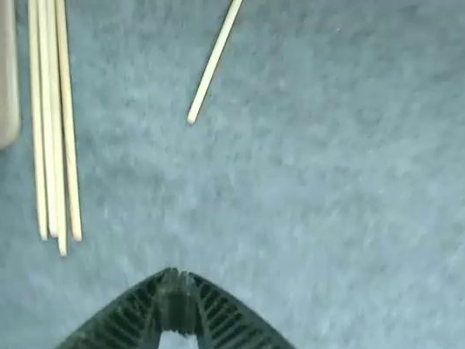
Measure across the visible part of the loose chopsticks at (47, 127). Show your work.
Physical size: about 2.6 cm
Edges: (33, 129), (73, 126)
Apparent size = sqrt((73 - 33)^2 + (129 - 126)^2) = 40 px
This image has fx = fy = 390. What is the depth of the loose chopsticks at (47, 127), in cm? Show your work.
Distance = focal length * physical size / apparent size = 390 * 2.6 / 40 = 25.4 cm
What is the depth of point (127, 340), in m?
0.096
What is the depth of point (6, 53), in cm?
25.5
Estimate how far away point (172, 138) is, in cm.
25.9
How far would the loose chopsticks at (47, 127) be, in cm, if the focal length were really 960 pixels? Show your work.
Distance = focal length * physical size / apparent size = 960 * 2.6 / 40 = 62.4 cm
